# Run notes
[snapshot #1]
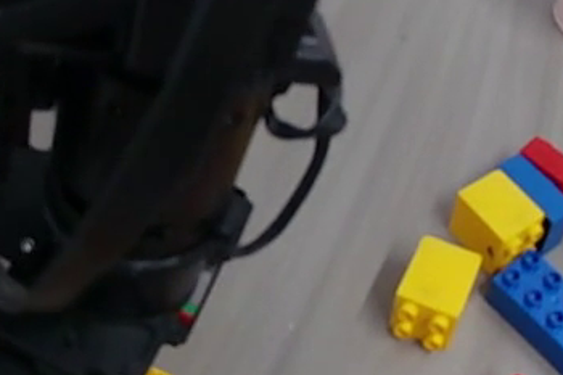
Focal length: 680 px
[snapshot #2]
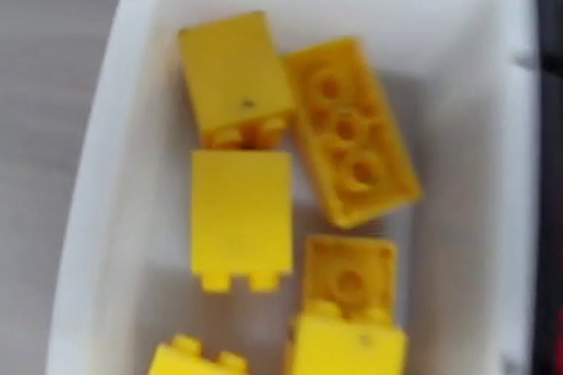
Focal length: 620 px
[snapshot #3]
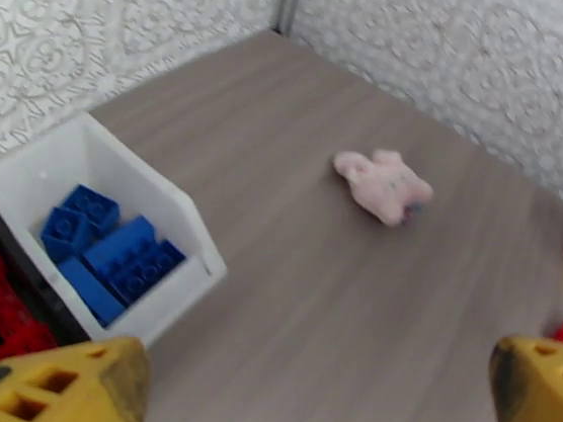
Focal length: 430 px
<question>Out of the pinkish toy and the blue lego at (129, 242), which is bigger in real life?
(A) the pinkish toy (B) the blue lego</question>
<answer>(A) the pinkish toy</answer>
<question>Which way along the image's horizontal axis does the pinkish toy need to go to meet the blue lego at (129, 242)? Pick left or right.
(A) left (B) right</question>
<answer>(A) left</answer>
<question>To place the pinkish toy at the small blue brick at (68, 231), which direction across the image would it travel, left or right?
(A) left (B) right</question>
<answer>(A) left</answer>
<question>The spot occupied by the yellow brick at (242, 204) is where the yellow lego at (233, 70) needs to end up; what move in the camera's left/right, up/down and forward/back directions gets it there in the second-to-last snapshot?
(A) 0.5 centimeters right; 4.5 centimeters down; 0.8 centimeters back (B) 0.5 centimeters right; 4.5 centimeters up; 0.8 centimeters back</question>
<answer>(A) 0.5 centimeters right; 4.5 centimeters down; 0.8 centimeters back</answer>
